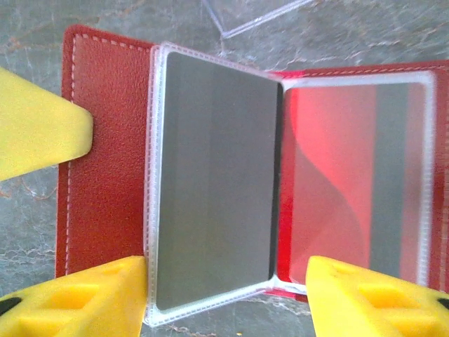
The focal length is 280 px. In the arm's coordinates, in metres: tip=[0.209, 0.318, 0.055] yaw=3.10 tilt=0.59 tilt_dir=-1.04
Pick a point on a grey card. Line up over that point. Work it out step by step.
Grey card: at (210, 183)
Going straight down, the gripper lands at: (241, 257)
Offset right in the picture ≈ -0.008 m
Offset up in the picture ≈ 0.030 m
Picture right, in the arm's axes = (cos(yaw), sin(yaw)) = (cos(3.10), sin(3.10)) = (-0.999, 0.042)
Picture up, in the arm's axes = (-sin(yaw), cos(yaw)) = (-0.042, -0.999)
Move = offset right · picture right + offset up · picture up = -0.008 · (-0.999, 0.042) + 0.030 · (-0.042, -0.999) = (0.007, -0.030) m
Goal = tip + move = (0.209, 0.318) + (0.007, -0.030) = (0.216, 0.288) m
Distance to move = √(0.007² + (-0.030)²) = 0.031 m
Lined up to begin with (within 0.02 m)? 0.031 ≥ 0.02, so no
